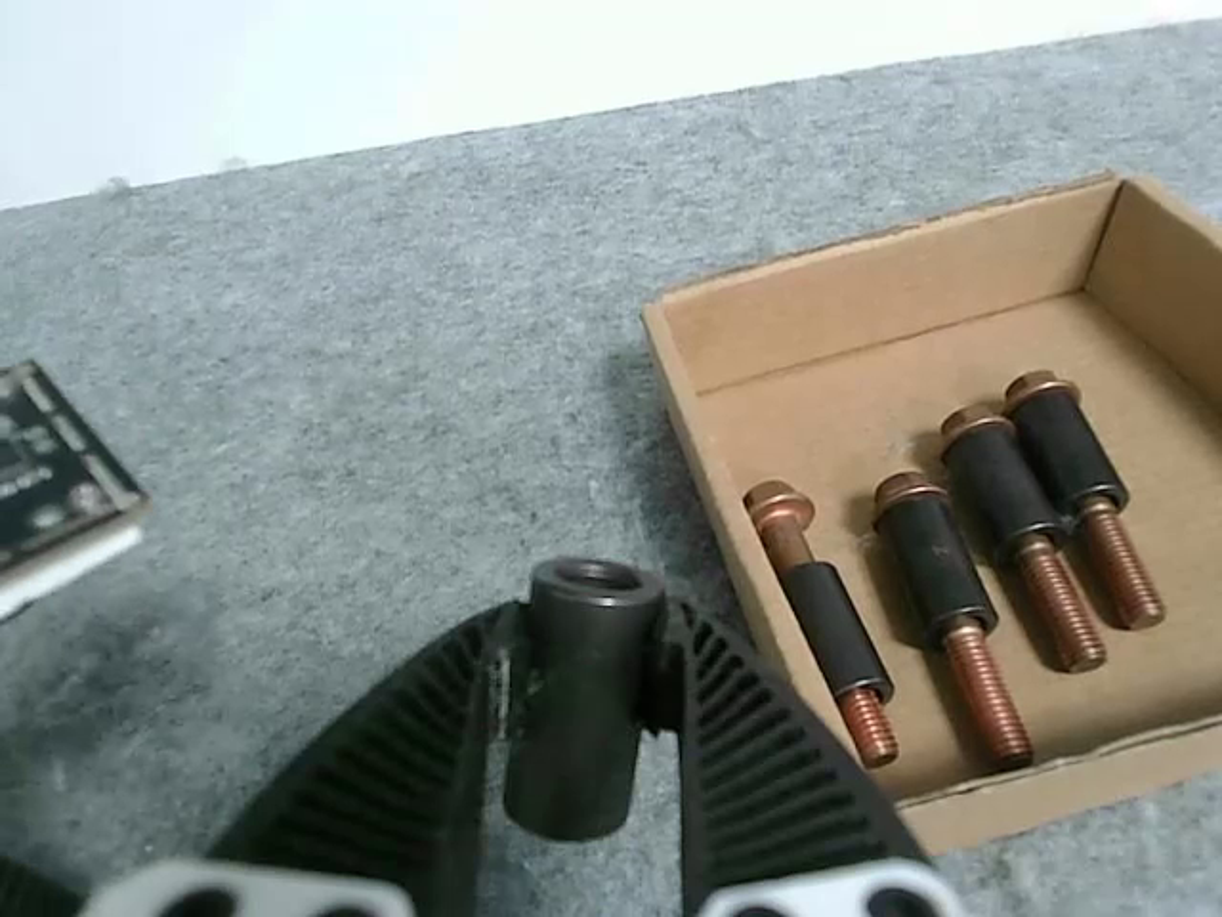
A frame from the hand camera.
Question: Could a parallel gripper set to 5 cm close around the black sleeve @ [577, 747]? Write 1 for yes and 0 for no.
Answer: 1

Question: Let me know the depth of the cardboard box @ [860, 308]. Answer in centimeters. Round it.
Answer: about 26 cm

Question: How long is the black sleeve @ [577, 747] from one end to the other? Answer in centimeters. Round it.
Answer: about 4 cm

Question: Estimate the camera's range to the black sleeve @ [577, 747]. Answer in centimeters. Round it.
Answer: about 12 cm

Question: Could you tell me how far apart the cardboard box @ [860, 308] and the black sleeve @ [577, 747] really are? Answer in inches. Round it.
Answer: about 7 in

